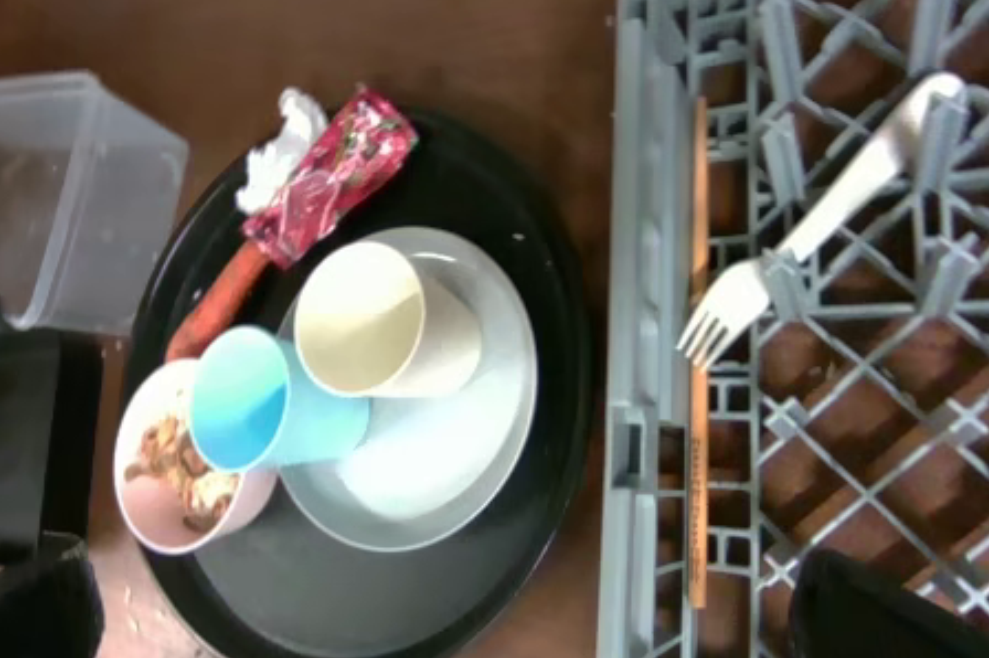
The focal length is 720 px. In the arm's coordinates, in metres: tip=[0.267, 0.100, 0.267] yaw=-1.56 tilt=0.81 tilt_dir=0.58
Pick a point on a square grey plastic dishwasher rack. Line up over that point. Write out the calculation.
Square grey plastic dishwasher rack: pixel (930, 389)
Where the gripper would land: (731, 519)
Error right in the image ≈ 0.082 m
Error up in the image ≈ 0.054 m
Image right, in the arm's axes = (cos(yaw), sin(yaw)) = (cos(-1.56), sin(-1.56)) = (0.011, -1.000)
Image up, in the arm's axes = (-sin(yaw), cos(yaw)) = (1.000, 0.011)
Move = error right × image right + error up × image up = 0.082 × (0.011, -1.000) + 0.054 × (1.000, 0.011) = (0.055, -0.081) m
Target = tip + move = (0.267, 0.100) + (0.055, -0.081) = (0.322, 0.019) m
Length of the move = √(0.055² + (-0.081)²) = 0.098 m
Lined up to begin with (within 0.02 m)? 0.098 ≥ 0.02, so no
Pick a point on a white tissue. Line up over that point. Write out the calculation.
White tissue: pixel (272, 160)
Where the gripper would land: (731, 519)
Error right in the image ≈ -0.272 m
Error up in the image ≈ 0.229 m
Image right, in the arm's axes = (cos(yaw), sin(yaw)) = (cos(-1.56), sin(-1.56)) = (0.011, -1.000)
Image up, in the arm's axes = (-sin(yaw), cos(yaw)) = (1.000, 0.011)
Move = error right × image right + error up × image up = -0.272 × (0.011, -1.000) + 0.229 × (1.000, 0.011) = (0.226, 0.275) m
Target = tip + move = (0.267, 0.100) + (0.226, 0.275) = (0.493, 0.375) m
Length of the move = √(0.226² + 0.275²) = 0.356 m
Lined up to begin with (within 0.02 m)? 0.356 ≥ 0.02, so no
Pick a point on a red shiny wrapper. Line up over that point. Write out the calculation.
Red shiny wrapper: pixel (360, 149)
Where the gripper would land: (731, 519)
Error right in the image ≈ -0.205 m
Error up in the image ≈ 0.224 m
Image right, in the arm's axes = (cos(yaw), sin(yaw)) = (cos(-1.56), sin(-1.56)) = (0.011, -1.000)
Image up, in the arm's axes = (-sin(yaw), cos(yaw)) = (1.000, 0.011)
Move = error right × image right + error up × image up = -0.205 × (0.011, -1.000) + 0.224 × (1.000, 0.011) = (0.222, 0.207) m
Target = tip + move = (0.267, 0.100) + (0.222, 0.207) = (0.489, 0.307) m
Length of the move = √(0.222² + 0.207²) = 0.304 m
Lined up to begin with (within 0.02 m)? 0.304 ≥ 0.02, so no
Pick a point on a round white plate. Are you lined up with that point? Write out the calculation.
Round white plate: pixel (400, 495)
Where the gripper would land: (731, 519)
Error right in the image ≈ -0.181 m
Error up in the image ≈ 0.008 m
Image right, in the arm's axes = (cos(yaw), sin(yaw)) = (cos(-1.56), sin(-1.56)) = (0.011, -1.000)
Image up, in the arm's axes = (-sin(yaw), cos(yaw)) = (1.000, 0.011)
Move = error right × image right + error up × image up = -0.181 × (0.011, -1.000) + 0.008 × (1.000, 0.011) = (0.006, 0.181) m
Target = tip + move = (0.267, 0.100) + (0.006, 0.181) = (0.273, 0.281) m
Length of the move = √(0.006² + 0.181²) = 0.181 m
Lined up (within 0.02 m)? 0.181 ≥ 0.02, so no
